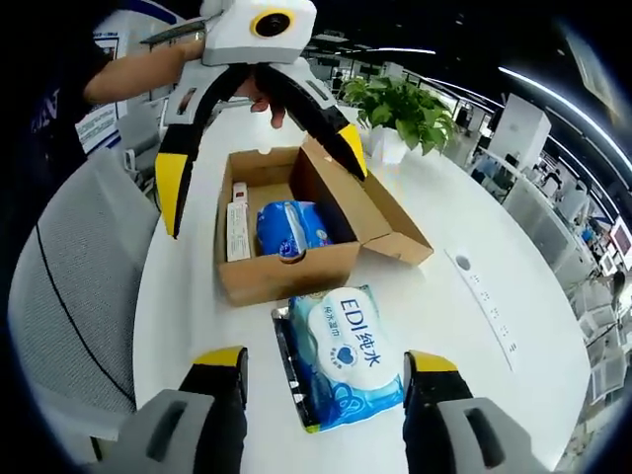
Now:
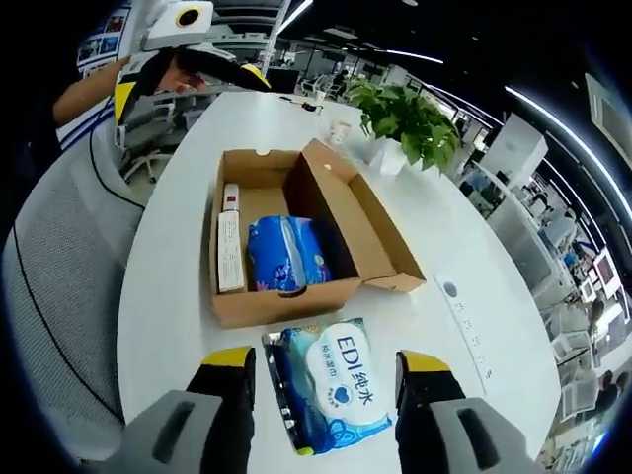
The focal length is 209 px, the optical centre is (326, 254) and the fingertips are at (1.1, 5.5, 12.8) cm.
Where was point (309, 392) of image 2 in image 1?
[313, 356]
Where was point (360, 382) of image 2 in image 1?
[366, 343]
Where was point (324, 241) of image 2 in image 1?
[326, 218]
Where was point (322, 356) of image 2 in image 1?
[324, 318]
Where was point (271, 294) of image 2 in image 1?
[272, 259]
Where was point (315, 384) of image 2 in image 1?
[318, 345]
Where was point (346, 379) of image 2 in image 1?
[349, 339]
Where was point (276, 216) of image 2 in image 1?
[281, 202]
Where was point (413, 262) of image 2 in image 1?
[413, 226]
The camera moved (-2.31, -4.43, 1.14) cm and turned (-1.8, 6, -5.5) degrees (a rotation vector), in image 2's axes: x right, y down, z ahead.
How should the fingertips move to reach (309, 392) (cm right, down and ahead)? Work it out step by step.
Match in image 1: (313, 356)
Lens distortion: too large to triangulate
Estimated depth ≈ 16.2 cm
Right of the camera ≈ -1.5 cm
Down from the camera ≈ 12.8 cm
From the fingertips = (right, down, depth) - fingertips = (-1.5, 12.8, 16.2) - (1.1, 5.5, 12.8) = (-2.6, 7.3, 3.4) cm
Is that point where the fingertips would close? no
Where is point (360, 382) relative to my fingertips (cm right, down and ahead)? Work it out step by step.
Match in image 1: (366, 343)
Lens distortion: too large to triangulate
Estimated depth ≈ 17.0 cm
Right of the camera ≈ 3.3 cm
Down from the camera ≈ 12.3 cm
From the fingertips = (right, down, depth) - fingertips = (3.3, 12.3, 17.0) - (1.1, 5.5, 12.8) = (2.2, 6.8, 4.2) cm
Is that point where the fingertips would close? no
